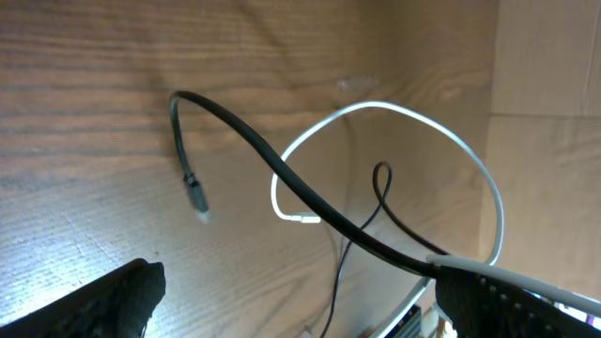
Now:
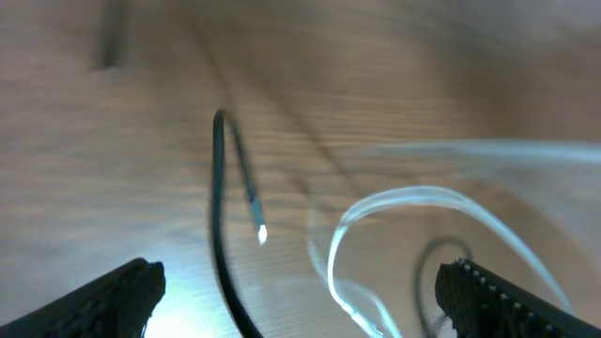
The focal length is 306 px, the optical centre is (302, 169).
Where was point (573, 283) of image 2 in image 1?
[433, 168]
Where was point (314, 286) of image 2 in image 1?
[202, 214]
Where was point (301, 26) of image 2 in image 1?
out of view
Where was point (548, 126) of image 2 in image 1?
[412, 30]
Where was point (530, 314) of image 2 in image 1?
on the gripper
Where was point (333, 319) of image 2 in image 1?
[229, 241]
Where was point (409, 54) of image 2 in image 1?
out of view
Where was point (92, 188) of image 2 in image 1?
out of view
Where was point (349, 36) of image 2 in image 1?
out of view
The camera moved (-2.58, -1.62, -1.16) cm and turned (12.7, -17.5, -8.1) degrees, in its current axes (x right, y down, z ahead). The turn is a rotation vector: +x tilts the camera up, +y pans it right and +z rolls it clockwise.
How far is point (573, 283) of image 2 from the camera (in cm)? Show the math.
In image 1: (433, 168)
Lens distortion: small
Without the rotation = (433, 168) rotated by (-12.7, 17.5, 8.1) degrees = (566, 276)
Disparity in x = 566 - 573 = -7 px, too small to triangulate
Estimated depth ≈ 46.9 cm
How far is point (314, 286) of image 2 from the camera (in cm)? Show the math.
In image 1: (202, 214)
Lens distortion: small
Without the rotation = (202, 214) rotated by (-12.7, 17.5, 8.1) degrees = (286, 274)
Disparity in x = 286 - 314 = -28 px
Pixels from centre = 286 - 302 = -16 px
Depth = (focal length * move right - pixels from centre * move ahead) / disparity = (306 * (-2.58) - (-16) * (-1.16)) / (-28) = (-789.48 - 18.56) / (-28) = -808.04 / (-28) = 28.9 cm
